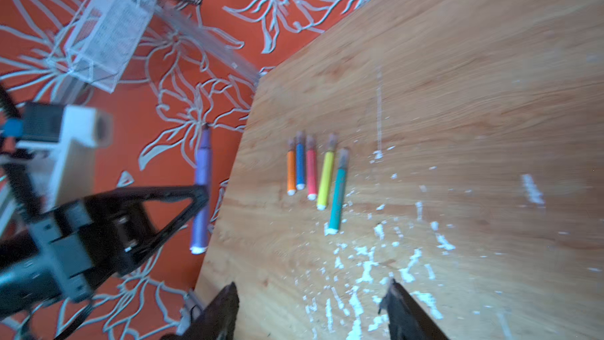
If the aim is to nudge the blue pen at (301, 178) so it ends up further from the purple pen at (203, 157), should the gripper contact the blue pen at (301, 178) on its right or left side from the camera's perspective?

left

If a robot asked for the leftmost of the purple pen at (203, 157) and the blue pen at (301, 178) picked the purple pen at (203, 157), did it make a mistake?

no

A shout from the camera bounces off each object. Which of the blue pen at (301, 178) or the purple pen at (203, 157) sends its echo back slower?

the blue pen

